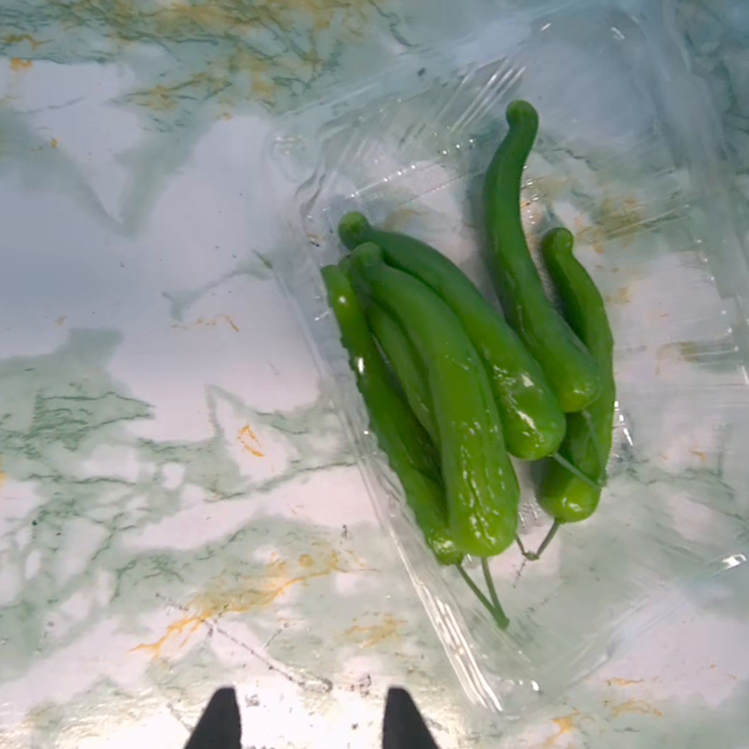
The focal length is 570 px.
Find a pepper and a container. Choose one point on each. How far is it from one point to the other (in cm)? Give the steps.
Pepper: at (564, 358), depth ≈ 19.5 cm
Container: at (388, 149), depth ≈ 20.9 cm
Gap in the image plane ≈ 9.3 cm
Depth gap = 20.9 − 19.5 = 1.4 cm
Straight-line distance = √(gap in the image plane² + depth gap²) = √(9.3² + 1.4²) = 9.4 cm
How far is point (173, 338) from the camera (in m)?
0.195
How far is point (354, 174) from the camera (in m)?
0.207
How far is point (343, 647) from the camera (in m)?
0.209
